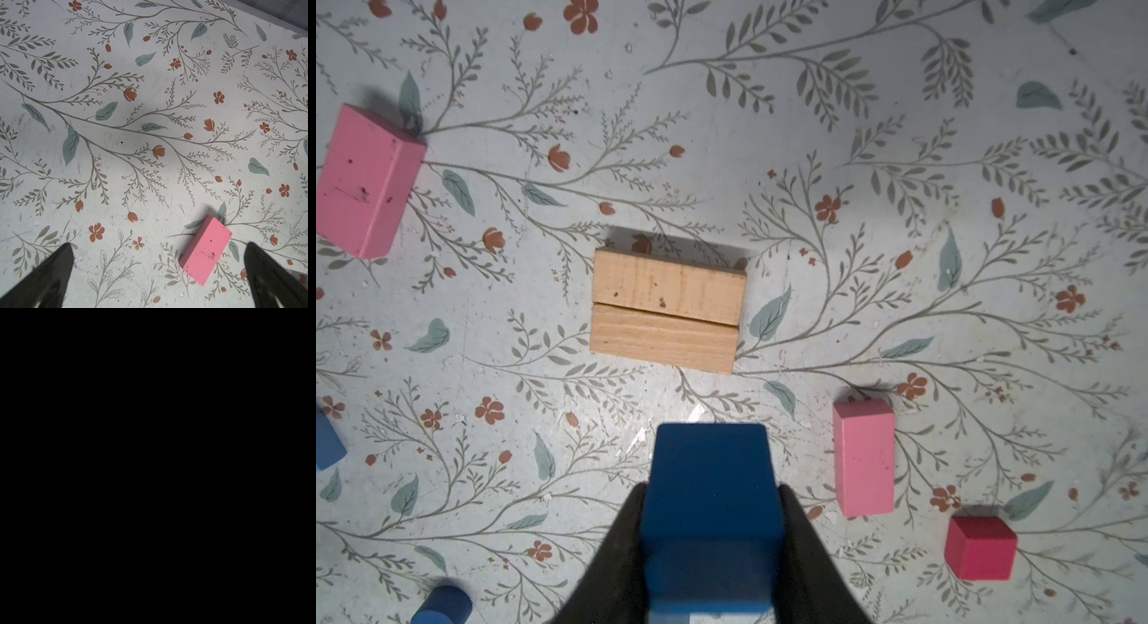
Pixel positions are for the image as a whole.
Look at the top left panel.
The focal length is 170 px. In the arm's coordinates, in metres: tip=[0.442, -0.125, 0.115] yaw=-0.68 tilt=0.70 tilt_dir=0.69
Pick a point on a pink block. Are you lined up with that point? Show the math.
Pink block: pixel (205, 251)
Where the gripper would land if lowered vertically: (141, 224)
Gap right in the image ≈ 0.066 m
Gap up in the image ≈ -0.026 m
Image right, in the arm's axes = (cos(yaw), sin(yaw)) = (cos(-0.68), sin(-0.68)) = (0.778, -0.629)
Image up, in the arm's axes = (-sin(yaw), cos(yaw)) = (0.629, 0.778)
Move = gap right · image right + gap up · image up = 0.066 · (0.778, -0.629) + (-0.026) · (0.629, 0.778) = (0.035, -0.062) m
Target = tip + move = (0.442, -0.125) + (0.035, -0.062) = (0.477, -0.187) m
Distance to move = √(0.035² + (-0.062)²) = 0.071 m
Lined up (within 0.02 m)? 0.071 ≥ 0.02, so no
